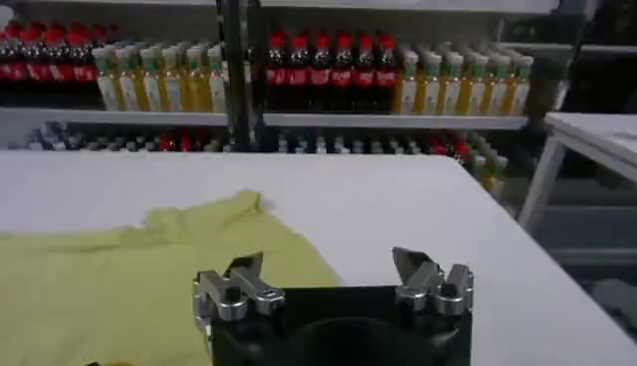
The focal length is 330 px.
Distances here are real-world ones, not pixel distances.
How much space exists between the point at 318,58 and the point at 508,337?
94.0 cm

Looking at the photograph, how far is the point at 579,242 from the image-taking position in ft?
5.408

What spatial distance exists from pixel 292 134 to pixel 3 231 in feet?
3.190

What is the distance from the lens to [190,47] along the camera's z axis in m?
1.089

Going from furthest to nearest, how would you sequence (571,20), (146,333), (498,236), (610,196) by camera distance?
(610,196) → (571,20) → (498,236) → (146,333)

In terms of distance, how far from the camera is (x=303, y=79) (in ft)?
3.458

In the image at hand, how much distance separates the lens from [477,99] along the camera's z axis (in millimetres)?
1073

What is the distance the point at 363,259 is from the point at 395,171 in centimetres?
24.6

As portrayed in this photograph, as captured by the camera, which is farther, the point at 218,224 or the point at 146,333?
the point at 218,224

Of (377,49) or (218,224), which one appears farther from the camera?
(377,49)

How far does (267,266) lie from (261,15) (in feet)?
2.977

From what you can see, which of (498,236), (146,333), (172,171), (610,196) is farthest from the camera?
(610,196)

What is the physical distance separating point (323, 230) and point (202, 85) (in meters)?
0.849

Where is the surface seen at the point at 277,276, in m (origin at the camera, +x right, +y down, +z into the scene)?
(-0.047, 0.090, 0.339)

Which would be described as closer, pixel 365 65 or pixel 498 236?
pixel 498 236

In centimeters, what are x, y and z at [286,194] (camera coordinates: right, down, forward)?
(-5.5, 0.7, 49.7)

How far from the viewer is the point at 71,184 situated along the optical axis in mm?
505

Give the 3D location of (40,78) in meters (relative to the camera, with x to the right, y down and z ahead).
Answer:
(-0.897, -0.354, 1.036)

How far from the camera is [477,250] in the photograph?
1.284 ft

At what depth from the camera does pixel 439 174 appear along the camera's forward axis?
1.886ft

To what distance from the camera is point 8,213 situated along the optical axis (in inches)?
17.01

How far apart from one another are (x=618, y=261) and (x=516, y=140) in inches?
25.36

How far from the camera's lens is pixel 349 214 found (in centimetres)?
45.3
